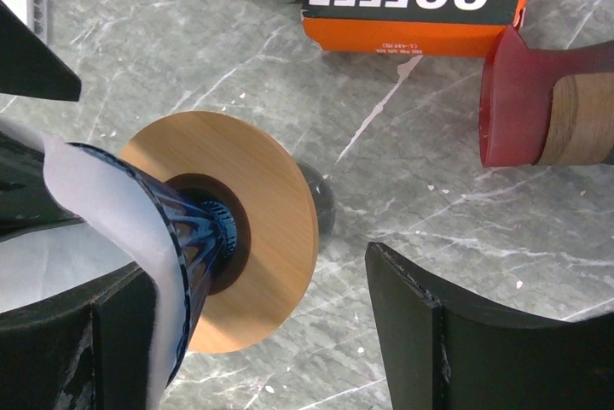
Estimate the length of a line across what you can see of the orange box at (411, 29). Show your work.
Physical size ≈ 12.3 cm
Edges: (304, 29), (502, 29)
Apparent size = 502 - 304 = 198 px
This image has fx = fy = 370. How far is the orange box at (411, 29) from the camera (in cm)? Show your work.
Depth = focal length · physical size / apparent size = 370 · 12.3 / 198 = 23.0 cm
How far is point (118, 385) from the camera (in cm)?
9.1
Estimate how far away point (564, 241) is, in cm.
25.6
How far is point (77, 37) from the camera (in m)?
0.373
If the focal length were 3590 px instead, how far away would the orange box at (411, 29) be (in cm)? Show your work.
Depth = focal length · physical size / apparent size = 3590 · 12.3 / 198 = 223.0 cm
